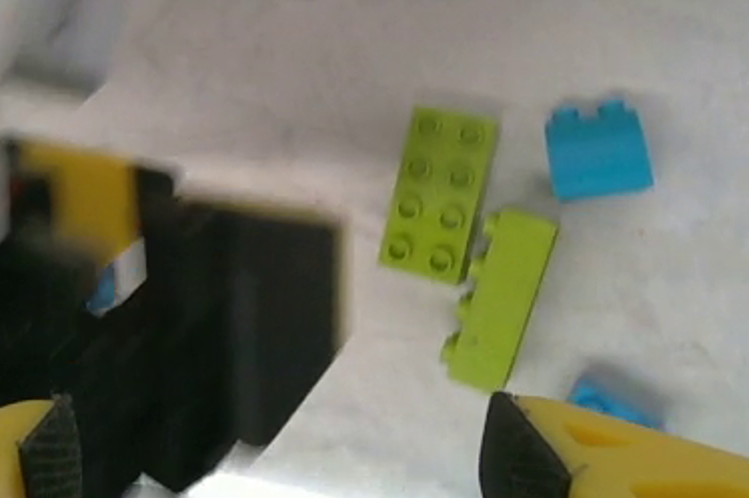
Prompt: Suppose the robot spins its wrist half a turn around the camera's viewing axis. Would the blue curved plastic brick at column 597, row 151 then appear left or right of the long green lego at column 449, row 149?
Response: Left.

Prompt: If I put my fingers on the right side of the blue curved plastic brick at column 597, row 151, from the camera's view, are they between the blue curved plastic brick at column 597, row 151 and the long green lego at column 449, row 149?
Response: No.

